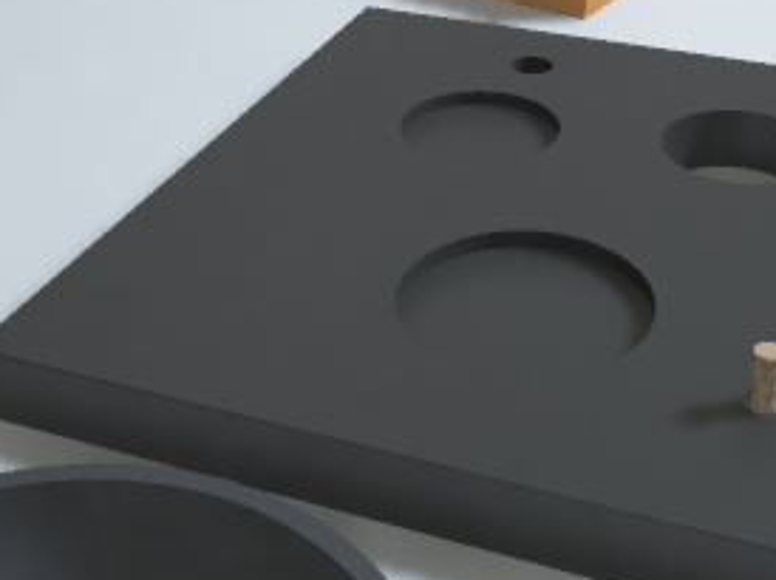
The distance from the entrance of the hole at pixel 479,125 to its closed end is 0.4cm.
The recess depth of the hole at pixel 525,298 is 0.4cm.
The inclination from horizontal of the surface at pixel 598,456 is 0 degrees.
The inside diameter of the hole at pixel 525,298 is 4.7cm.
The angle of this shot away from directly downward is 56 degrees.
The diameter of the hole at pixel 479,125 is 3.6cm.
